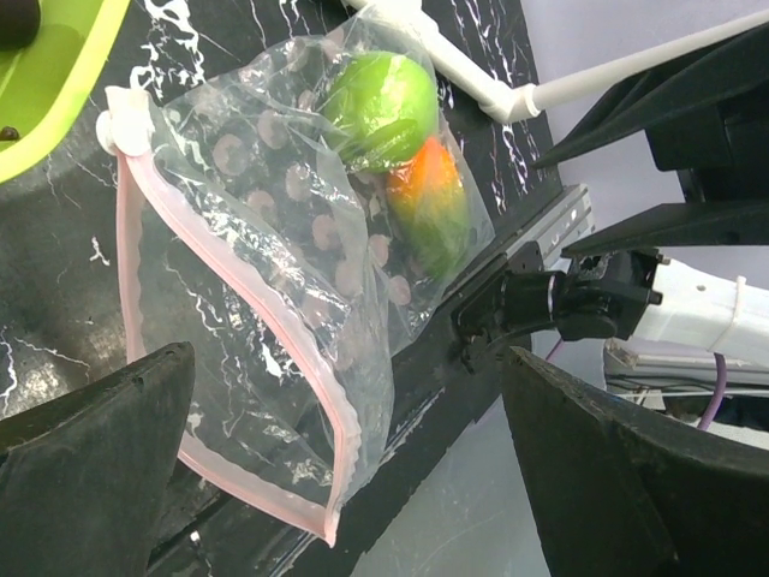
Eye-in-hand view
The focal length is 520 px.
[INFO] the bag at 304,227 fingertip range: 23.1 cm
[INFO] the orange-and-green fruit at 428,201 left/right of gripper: right
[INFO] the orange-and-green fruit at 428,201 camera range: 40.1 cm
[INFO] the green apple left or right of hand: right
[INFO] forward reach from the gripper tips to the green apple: 23.0 cm
